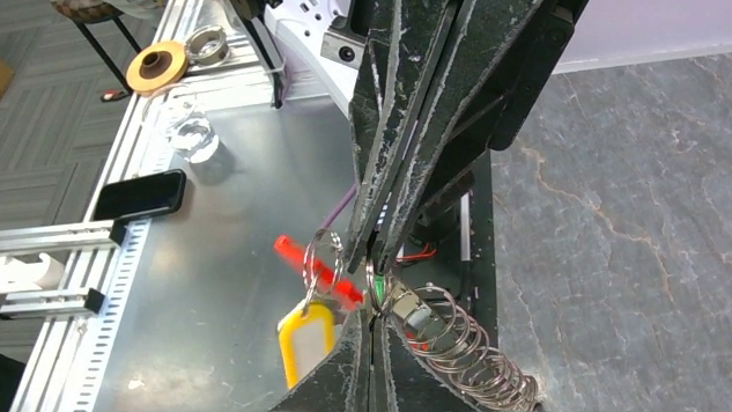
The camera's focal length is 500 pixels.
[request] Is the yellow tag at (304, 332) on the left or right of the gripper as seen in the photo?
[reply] left
